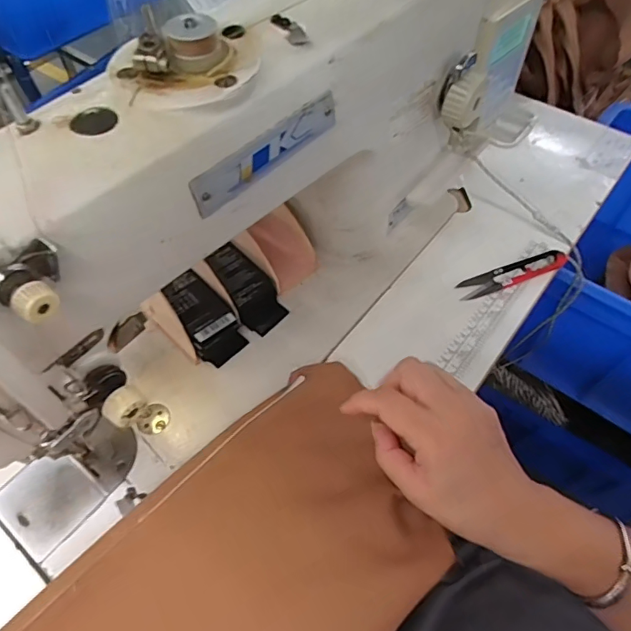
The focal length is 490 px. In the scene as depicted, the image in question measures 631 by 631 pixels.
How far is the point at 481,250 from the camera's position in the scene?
1.513 feet

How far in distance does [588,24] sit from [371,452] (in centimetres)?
63.6

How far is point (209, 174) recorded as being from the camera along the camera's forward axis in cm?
24.6

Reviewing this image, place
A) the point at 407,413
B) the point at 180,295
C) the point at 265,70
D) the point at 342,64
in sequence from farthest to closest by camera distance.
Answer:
the point at 180,295
the point at 407,413
the point at 342,64
the point at 265,70

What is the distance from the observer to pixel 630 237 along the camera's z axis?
0.802 meters

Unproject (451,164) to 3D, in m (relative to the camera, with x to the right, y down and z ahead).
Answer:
(0.120, -0.134, 0.435)

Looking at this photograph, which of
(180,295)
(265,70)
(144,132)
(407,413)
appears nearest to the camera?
(144,132)

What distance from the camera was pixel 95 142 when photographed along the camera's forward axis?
0.724 ft

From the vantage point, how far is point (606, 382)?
596 millimetres

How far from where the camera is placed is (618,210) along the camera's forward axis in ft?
2.608

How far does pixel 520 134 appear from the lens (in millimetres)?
553

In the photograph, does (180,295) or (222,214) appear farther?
(180,295)

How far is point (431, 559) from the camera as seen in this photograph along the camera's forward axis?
30.5 centimetres

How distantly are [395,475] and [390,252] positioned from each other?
212 mm

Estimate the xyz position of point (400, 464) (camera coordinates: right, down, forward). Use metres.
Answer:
(0.058, 0.101, 0.334)

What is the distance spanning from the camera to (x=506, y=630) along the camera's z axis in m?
0.413

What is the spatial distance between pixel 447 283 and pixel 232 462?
24.3 cm

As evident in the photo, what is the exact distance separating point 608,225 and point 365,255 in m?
0.584

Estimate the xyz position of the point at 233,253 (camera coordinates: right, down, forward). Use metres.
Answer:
(-0.072, -0.055, 0.432)

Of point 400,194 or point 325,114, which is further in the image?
point 400,194

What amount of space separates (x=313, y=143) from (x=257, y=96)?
5.4cm

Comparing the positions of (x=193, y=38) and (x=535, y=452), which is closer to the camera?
(x=193, y=38)

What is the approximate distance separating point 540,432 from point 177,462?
66.8 cm
